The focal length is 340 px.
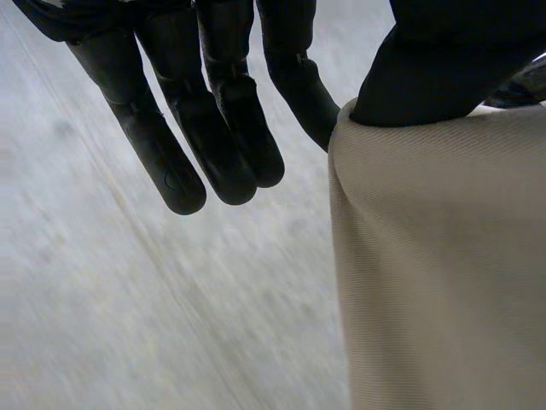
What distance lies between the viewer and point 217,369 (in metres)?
0.623

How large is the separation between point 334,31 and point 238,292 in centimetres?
101.8

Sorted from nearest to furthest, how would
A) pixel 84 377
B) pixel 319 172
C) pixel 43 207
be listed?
pixel 84 377
pixel 43 207
pixel 319 172

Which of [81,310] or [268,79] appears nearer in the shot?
[81,310]

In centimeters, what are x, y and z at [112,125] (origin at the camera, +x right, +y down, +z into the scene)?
(-39.5, -20.0, 81.4)

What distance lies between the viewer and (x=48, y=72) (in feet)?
2.770

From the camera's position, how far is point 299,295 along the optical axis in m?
0.723

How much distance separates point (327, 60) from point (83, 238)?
923 mm

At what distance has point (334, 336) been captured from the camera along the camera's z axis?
700 millimetres

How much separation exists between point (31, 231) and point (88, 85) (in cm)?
41.1

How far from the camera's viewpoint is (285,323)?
2.261 ft

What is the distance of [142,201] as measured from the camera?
741 mm

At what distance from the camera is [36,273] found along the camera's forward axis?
626 mm

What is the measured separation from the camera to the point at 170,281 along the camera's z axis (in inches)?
26.67

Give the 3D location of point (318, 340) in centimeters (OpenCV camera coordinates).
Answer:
(9.2, 27.3, 68.8)

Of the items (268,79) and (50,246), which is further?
(268,79)

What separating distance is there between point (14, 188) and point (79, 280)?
0.251 m
